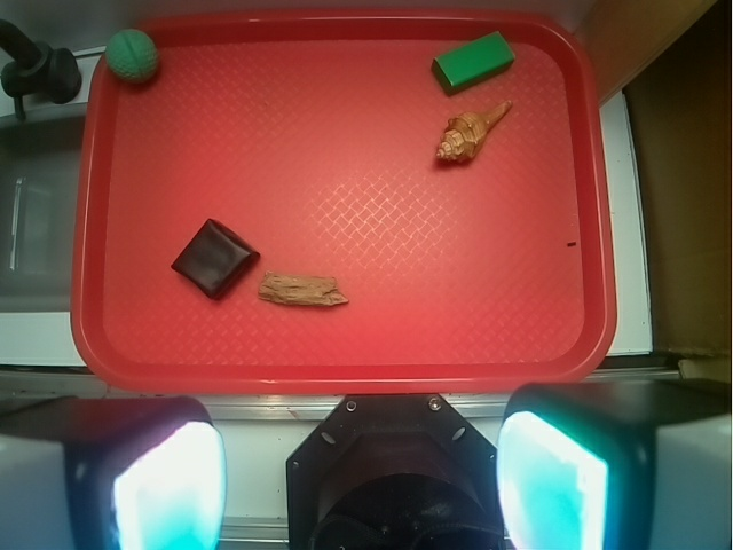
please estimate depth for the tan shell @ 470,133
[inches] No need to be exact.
11 inches
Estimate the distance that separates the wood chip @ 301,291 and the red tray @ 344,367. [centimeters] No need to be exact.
6 centimeters
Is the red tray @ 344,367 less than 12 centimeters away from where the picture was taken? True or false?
False
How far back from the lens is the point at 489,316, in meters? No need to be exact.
0.28 meters
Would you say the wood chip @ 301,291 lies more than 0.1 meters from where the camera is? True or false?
True
